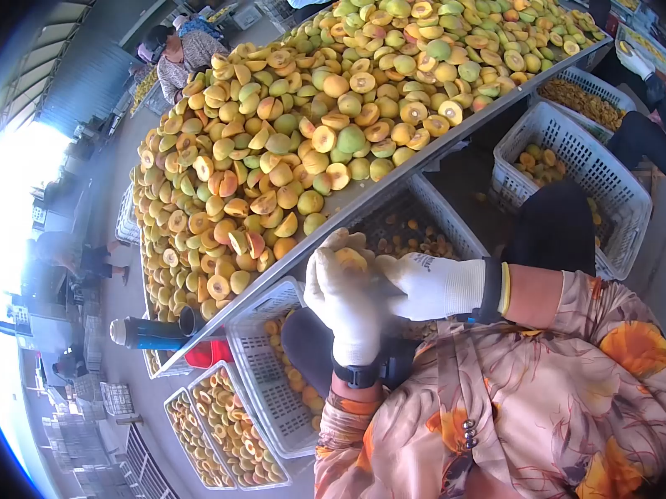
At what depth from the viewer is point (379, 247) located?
0.921m

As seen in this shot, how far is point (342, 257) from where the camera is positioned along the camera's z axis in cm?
29.3

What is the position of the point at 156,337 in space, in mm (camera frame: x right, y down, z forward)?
(-549, 260, 616)

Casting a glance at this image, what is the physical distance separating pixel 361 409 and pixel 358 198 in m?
0.393

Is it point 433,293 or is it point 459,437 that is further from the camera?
point 433,293

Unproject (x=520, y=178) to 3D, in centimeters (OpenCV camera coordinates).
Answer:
(48.7, -19.6, 52.5)

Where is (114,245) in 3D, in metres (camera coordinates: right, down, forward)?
(-2.217, -0.059, 1.877)

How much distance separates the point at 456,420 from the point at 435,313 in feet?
0.405

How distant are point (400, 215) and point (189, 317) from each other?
80.4 cm

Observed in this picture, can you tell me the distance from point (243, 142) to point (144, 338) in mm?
625

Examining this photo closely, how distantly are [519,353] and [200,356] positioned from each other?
118.3 cm

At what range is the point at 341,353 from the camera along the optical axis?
0.306m

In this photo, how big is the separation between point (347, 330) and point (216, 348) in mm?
818

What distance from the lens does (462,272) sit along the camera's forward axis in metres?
0.257

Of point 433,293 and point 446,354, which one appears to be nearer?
point 433,293

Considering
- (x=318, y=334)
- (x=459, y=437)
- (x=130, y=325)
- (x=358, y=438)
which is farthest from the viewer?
(x=130, y=325)

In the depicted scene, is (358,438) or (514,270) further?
(358,438)

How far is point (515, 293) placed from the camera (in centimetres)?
22.0

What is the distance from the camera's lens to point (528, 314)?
8.47 inches

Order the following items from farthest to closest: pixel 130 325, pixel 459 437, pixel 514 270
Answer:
pixel 130 325 → pixel 514 270 → pixel 459 437

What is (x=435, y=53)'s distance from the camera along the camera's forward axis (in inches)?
17.23

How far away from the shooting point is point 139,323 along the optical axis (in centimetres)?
58.3

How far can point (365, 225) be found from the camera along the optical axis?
0.996 meters
